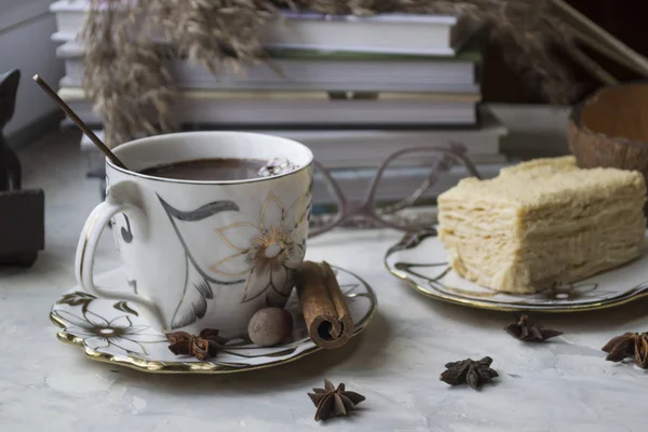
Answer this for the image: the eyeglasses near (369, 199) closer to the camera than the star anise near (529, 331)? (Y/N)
N

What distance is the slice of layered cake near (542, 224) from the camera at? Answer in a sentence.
From where the picture was taken, the slice of layered cake near (542, 224) is about 0.628 m away.

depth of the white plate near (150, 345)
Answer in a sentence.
The estimated depth of the white plate near (150, 345) from the camera is 0.578 m.

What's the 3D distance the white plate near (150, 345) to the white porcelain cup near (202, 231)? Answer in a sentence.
The distance from the white plate near (150, 345) to the white porcelain cup near (202, 231) is 0.058 m.

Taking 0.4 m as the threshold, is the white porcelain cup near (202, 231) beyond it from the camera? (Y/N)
Y

